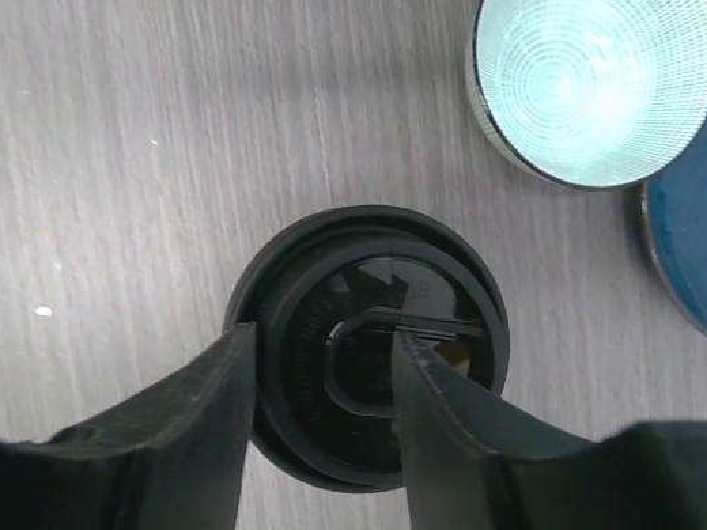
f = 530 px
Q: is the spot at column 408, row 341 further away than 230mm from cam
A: No
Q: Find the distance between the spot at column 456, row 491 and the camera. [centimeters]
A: 7.0
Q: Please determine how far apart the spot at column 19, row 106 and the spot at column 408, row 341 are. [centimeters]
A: 22.0
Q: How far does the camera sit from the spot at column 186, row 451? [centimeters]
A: 7.3
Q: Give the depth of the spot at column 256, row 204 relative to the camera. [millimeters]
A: 261
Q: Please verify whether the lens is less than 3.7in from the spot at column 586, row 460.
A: Yes
